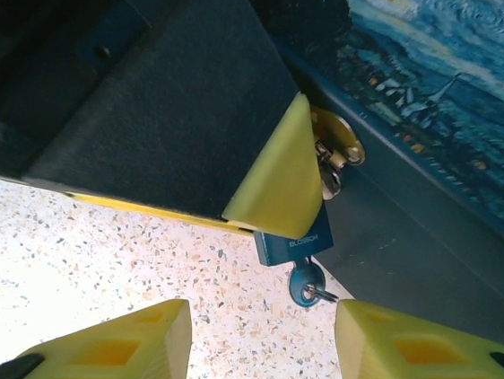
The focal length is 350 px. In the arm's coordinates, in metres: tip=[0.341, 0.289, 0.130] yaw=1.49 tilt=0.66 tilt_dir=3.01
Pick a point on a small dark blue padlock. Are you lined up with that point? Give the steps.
Small dark blue padlock: at (294, 244)
Spot straight below the gripper: (253, 284)
Error right in the image ≈ 0.010 m
Error up in the image ≈ 0.019 m
Image right, in the arm's axes = (cos(yaw), sin(yaw)) = (cos(1.49), sin(1.49)) = (0.081, 0.997)
Image up, in the arm's axes = (-sin(yaw), cos(yaw)) = (-0.997, 0.081)
Move = error right × image right + error up × image up = 0.010 × (0.081, 0.997) + 0.019 × (-0.997, 0.081) = (-0.018, 0.012) m
New position = tip + move = (0.341, 0.289) + (-0.018, 0.012) = (0.323, 0.301) m
Distance to move = √((-0.018)² + 0.012²) = 0.022 m
Lined up (within 0.02 m)? 0.022 ≥ 0.02, so no
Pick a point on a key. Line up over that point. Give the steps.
Key: at (308, 286)
Spot straight below the gripper: (253, 284)
Error right in the image ≈ 0.015 m
Error up in the image ≈ 0.006 m
Image right, in the arm's axes = (cos(yaw), sin(yaw)) = (cos(1.49), sin(1.49)) = (0.081, 0.997)
Image up, in the arm's axes = (-sin(yaw), cos(yaw)) = (-0.997, 0.081)
Move = error right × image right + error up × image up = 0.015 × (0.081, 0.997) + 0.006 × (-0.997, 0.081) = (-0.005, 0.015) m
New position = tip + move = (0.341, 0.289) + (-0.005, 0.015) = (0.336, 0.304) m
Distance to move = √((-0.005)² + 0.015²) = 0.016 m
Lined up already (within 0.02 m)? 0.016 < 0.02, so yes
